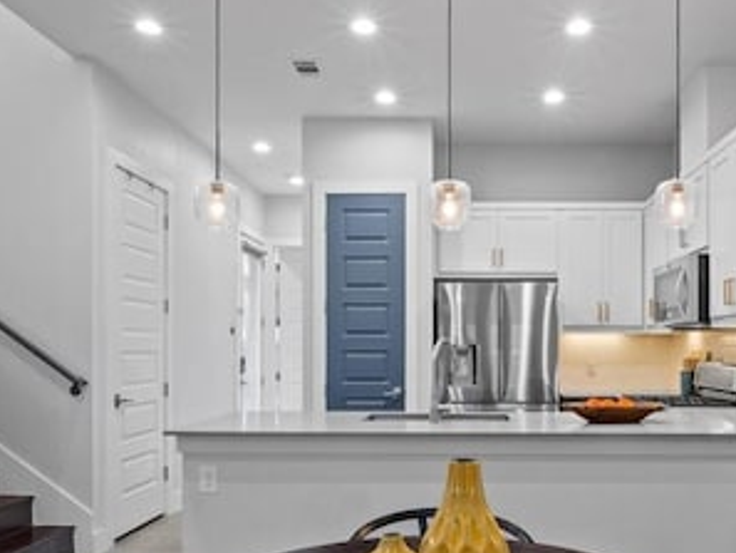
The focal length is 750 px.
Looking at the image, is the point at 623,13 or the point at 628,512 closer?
the point at 628,512

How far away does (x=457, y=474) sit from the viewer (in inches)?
50.0

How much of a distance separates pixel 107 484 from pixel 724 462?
12.1 ft

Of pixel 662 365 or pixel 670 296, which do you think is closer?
pixel 670 296

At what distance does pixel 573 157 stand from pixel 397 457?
388 cm

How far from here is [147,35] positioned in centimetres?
455

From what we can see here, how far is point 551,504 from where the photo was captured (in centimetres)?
305

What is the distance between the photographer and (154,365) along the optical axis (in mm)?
5579

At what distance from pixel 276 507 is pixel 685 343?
3.82 m

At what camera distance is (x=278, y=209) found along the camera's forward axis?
28.4ft

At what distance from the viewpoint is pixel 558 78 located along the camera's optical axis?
4807 mm

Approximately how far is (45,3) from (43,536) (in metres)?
2.86

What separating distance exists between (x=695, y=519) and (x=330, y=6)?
3.03m

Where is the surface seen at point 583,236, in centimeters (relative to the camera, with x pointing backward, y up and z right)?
(-573, 30, 168)

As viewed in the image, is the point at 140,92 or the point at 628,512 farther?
the point at 140,92

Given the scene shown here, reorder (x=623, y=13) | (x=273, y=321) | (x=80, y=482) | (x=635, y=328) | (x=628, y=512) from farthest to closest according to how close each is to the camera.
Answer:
1. (x=273, y=321)
2. (x=635, y=328)
3. (x=80, y=482)
4. (x=623, y=13)
5. (x=628, y=512)

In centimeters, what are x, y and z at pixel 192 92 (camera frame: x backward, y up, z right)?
(-546, 121, -114)

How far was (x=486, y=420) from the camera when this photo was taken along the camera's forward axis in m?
3.42

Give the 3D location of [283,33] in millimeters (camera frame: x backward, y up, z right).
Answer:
(-4390, 1304, -427)

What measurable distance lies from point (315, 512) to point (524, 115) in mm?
3484

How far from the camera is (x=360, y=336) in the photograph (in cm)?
552

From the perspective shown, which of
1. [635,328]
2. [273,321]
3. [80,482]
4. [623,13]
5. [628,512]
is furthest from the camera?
[273,321]

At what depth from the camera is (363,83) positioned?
199 inches
